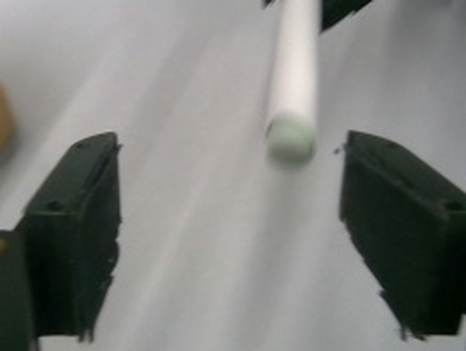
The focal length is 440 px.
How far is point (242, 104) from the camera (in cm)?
20.3
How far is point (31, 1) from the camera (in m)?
0.225
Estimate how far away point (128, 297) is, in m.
0.169
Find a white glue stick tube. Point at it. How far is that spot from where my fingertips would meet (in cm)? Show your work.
Where the fingertips would meet: at (222, 169), depth ≈ 11.4 cm
White glue stick tube: at (292, 100), depth ≈ 11.6 cm
Ahead = object depth − fingertip depth = 11.6 − 11.4 = 0.2 cm
Right of the fingertips ≈ 1.9 cm
Down from the fingertips ≈ -1.8 cm
Distance = √(ahead² + right² + down²) = √(0.2² + 1.9² + (-1.8)²) = 2.6 cm
